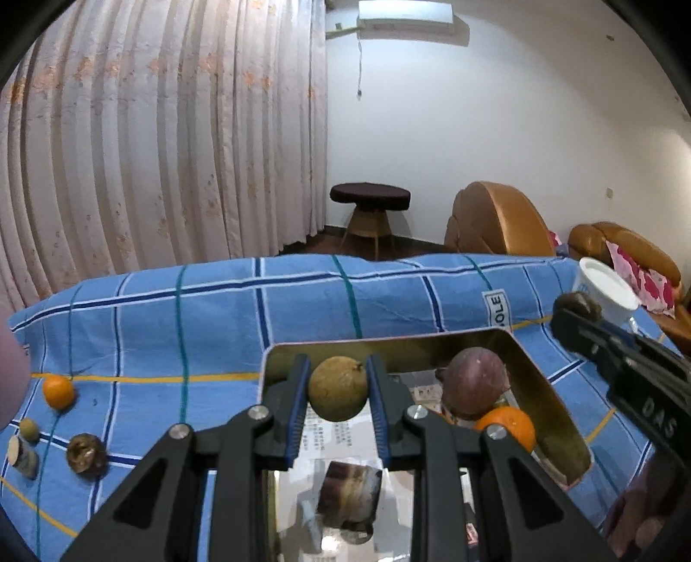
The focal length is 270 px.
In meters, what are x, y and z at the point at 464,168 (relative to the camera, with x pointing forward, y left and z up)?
(1.917, -1.105, 1.104)

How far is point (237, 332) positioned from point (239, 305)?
0.075ft

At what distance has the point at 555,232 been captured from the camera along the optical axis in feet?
6.218

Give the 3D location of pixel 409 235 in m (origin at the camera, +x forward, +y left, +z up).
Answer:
(2.395, -0.674, 0.568)

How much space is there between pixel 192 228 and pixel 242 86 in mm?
832

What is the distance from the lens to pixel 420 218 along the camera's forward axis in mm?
2281

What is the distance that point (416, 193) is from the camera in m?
2.172

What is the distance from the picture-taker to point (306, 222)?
215.8 cm

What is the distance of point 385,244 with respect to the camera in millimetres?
2052

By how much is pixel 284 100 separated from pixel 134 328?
1.855 metres

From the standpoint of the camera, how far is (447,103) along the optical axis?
1.652 meters

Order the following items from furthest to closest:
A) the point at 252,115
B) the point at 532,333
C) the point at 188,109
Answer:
the point at 252,115 > the point at 188,109 > the point at 532,333

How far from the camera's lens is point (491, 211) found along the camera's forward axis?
1.054m

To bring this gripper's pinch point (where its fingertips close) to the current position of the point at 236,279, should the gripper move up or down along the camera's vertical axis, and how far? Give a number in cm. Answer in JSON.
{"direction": "up", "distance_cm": 4.9}

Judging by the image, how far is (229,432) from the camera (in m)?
0.066

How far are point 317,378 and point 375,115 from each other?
242.1 cm

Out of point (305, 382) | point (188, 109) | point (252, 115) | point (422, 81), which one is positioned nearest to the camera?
point (305, 382)

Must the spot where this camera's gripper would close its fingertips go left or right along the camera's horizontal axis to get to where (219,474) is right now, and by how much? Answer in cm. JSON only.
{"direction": "left", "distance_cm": 3.0}

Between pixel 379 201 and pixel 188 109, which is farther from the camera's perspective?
pixel 379 201

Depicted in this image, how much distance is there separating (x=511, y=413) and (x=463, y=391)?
0.128 feet

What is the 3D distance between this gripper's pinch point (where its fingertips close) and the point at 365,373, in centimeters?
2.6

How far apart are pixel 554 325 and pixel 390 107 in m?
2.381

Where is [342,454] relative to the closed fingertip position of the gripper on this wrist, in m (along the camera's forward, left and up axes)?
(0.021, -0.003, -0.069)

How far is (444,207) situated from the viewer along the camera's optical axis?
7.092 ft

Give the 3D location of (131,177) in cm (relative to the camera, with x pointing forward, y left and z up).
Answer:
(71.1, 80.0, 46.0)

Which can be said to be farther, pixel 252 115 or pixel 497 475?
pixel 252 115
